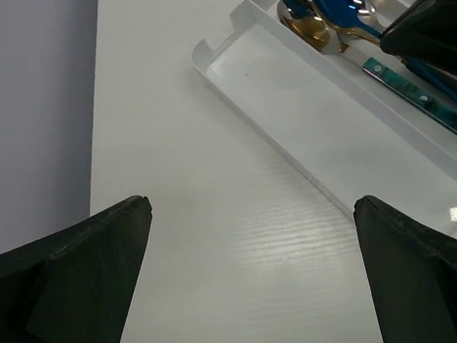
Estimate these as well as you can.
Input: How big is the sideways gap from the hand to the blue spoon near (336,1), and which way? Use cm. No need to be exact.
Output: The horizontal offset in the image from the tool tip to the blue spoon near (336,1) is 6 centimeters to the right.
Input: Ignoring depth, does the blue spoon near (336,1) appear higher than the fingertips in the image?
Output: Yes.
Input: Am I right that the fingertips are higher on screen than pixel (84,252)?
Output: Yes.
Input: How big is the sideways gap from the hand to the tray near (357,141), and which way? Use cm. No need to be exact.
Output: The horizontal offset in the image from the tool tip to the tray near (357,141) is 8 centimeters to the right.
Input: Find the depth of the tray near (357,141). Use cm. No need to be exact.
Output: The camera is separated from the tray near (357,141) by 32 centimeters.
